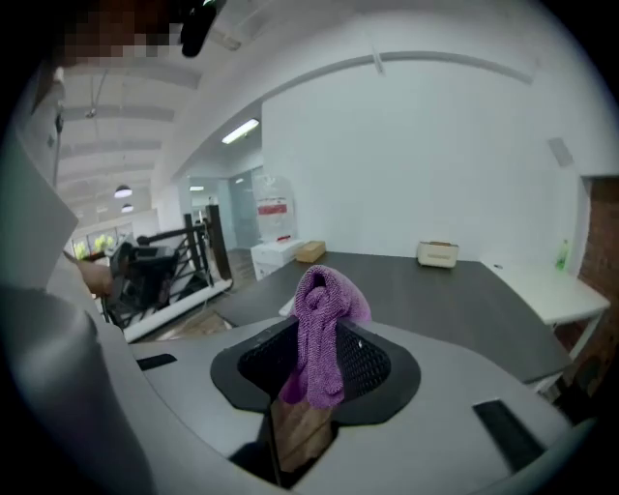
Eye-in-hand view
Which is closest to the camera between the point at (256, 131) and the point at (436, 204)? Of the point at (256, 131) and the point at (436, 204), the one in front from the camera's view is the point at (436, 204).
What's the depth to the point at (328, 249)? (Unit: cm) From the lens, the point at (328, 249) is about 107.5 centimeters away.
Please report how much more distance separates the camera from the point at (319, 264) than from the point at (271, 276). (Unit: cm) Along the viewing axis, the point at (319, 264) lies beyond the point at (271, 276) by 11.2 centimeters.
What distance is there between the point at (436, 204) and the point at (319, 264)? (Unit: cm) A string stretched from the point at (436, 204) to the point at (319, 264) would measure 77.7 centimeters.
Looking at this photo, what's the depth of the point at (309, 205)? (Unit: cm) In camera coordinates, the point at (309, 205) has a depth of 105.0 centimeters.
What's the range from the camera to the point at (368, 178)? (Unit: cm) The estimated depth of the point at (368, 178) from the camera is 82.0 centimeters.
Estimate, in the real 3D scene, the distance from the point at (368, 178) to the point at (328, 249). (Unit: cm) In the real scene, the point at (368, 178) and the point at (328, 249) are separated by 56.2 centimeters, point to point.
